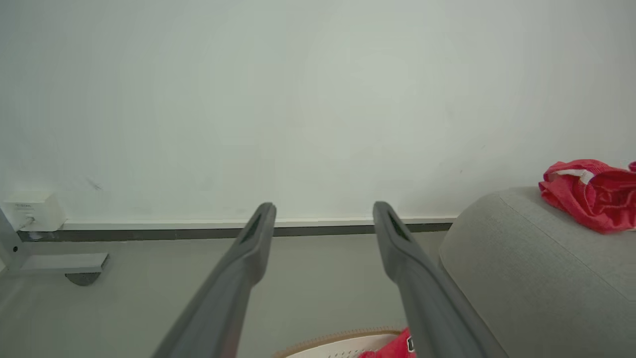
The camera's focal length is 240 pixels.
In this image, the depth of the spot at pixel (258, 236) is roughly 3 inches.
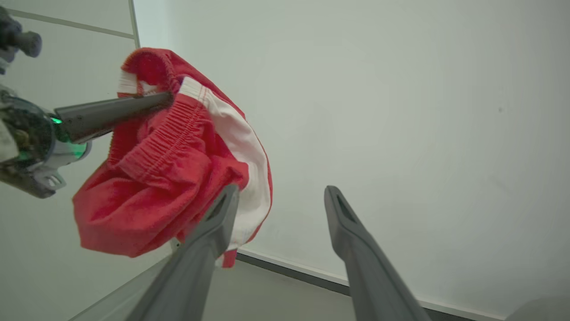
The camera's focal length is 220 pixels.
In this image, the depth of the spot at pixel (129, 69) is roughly 7 inches.
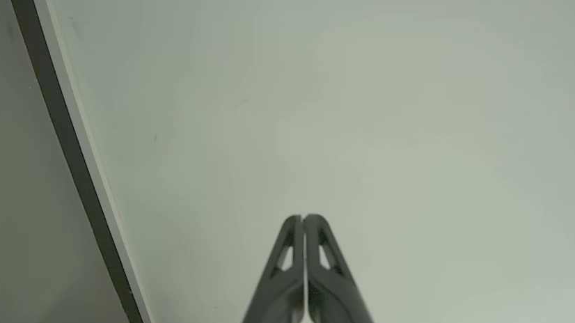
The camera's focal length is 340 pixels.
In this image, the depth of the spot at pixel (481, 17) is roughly 22 inches.
